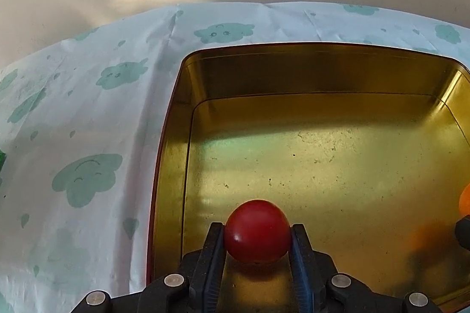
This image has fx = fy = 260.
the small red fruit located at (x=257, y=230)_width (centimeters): 3
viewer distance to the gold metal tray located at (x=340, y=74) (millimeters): 192
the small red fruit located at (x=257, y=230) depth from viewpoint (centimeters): 11
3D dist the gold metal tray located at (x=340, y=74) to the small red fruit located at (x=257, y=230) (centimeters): 15
